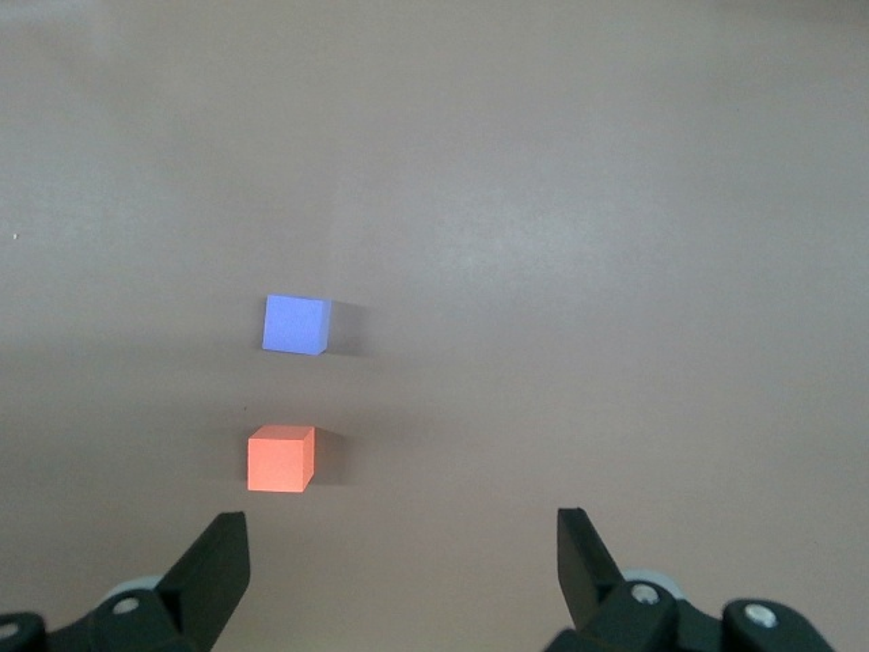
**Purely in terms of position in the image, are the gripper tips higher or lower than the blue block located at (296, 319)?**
lower

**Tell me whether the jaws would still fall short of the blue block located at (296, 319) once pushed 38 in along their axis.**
no

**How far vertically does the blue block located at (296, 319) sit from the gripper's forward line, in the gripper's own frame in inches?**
0.9 up

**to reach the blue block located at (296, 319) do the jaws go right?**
no

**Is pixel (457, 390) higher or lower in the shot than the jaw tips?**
higher

